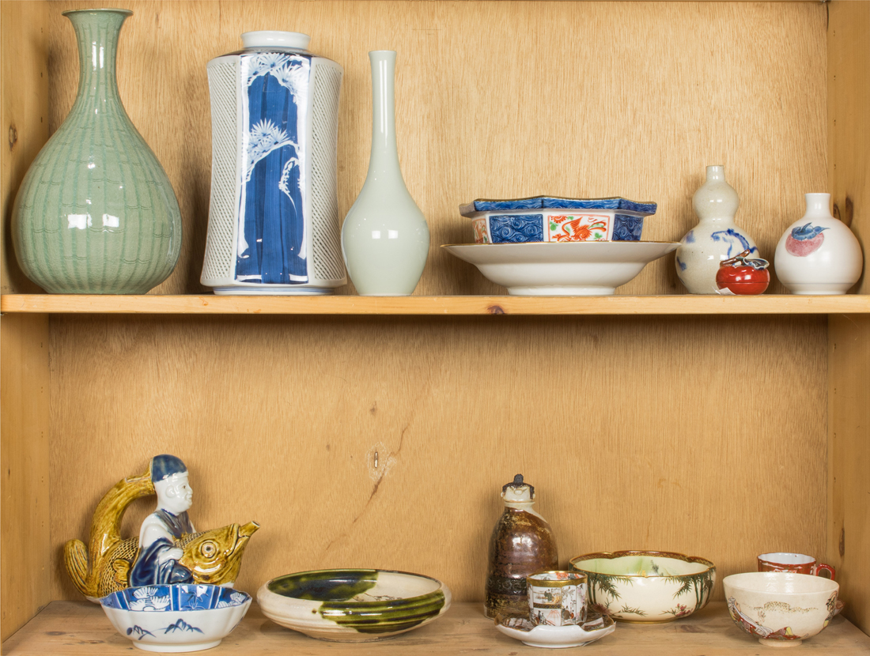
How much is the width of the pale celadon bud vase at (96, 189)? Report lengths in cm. 15.9 cm
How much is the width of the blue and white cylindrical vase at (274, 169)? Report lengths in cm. 13.1 cm
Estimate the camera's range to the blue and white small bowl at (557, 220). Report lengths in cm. 138.7 cm
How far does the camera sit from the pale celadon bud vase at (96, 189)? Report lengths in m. 1.382 m
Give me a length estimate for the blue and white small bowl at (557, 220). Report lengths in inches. 7.9 in
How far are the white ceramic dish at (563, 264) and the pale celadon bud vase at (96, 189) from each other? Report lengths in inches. 19.4 in
